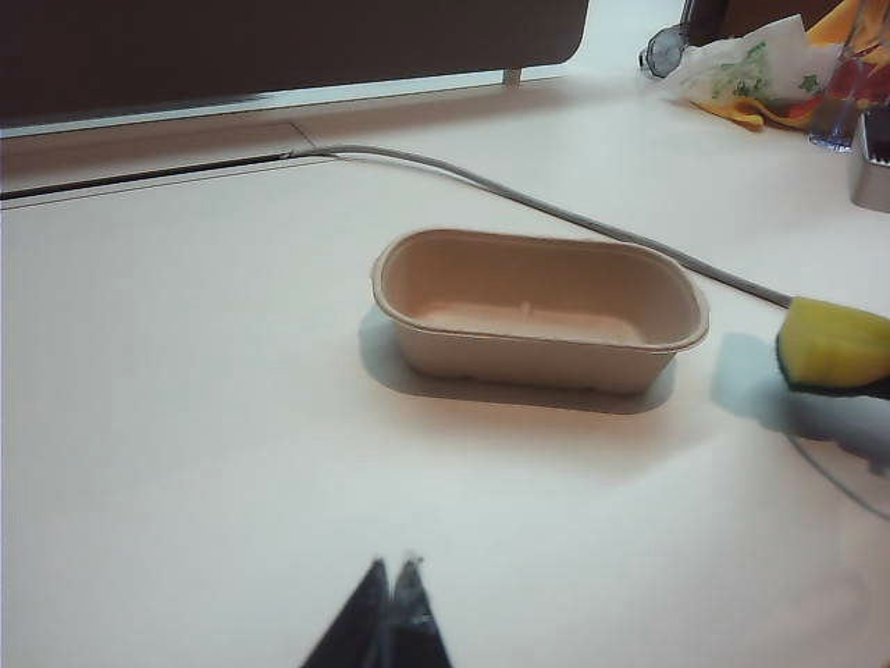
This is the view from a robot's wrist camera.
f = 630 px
### If this photo were flipped top to bottom, which half would the cleaning sponge appear in, right or left?
Right

### Would turning the camera left reduce the error in centring the cleaning sponge?
No

